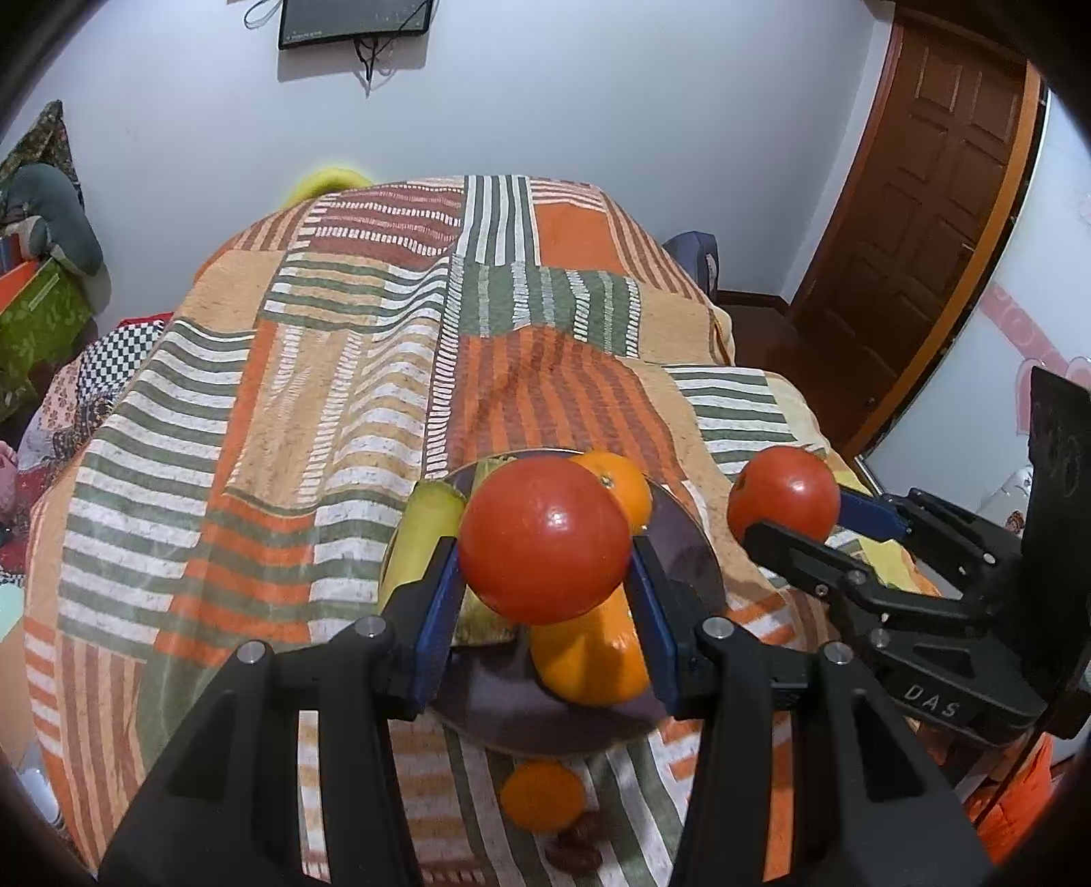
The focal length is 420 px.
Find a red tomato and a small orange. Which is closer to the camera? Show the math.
Red tomato: at (543, 537), depth ≈ 9.4 cm
Small orange: at (615, 472), depth ≈ 23.6 cm
Compare the depths: 9.4 < 23.6
Closer: red tomato
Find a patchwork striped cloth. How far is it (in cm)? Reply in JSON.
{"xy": [384, 337], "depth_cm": 35.9}
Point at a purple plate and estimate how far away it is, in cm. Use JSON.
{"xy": [494, 700], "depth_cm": 17.8}
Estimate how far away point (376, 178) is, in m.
0.976
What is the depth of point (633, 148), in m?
1.148
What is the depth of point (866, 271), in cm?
140.4
